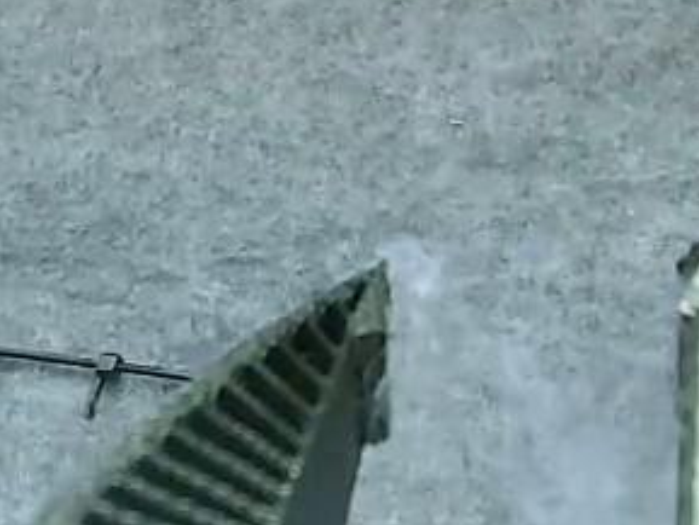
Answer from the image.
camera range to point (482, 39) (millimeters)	246
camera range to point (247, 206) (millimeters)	243
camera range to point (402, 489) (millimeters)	219
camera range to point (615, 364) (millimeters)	220
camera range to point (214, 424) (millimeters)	110
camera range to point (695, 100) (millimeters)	233
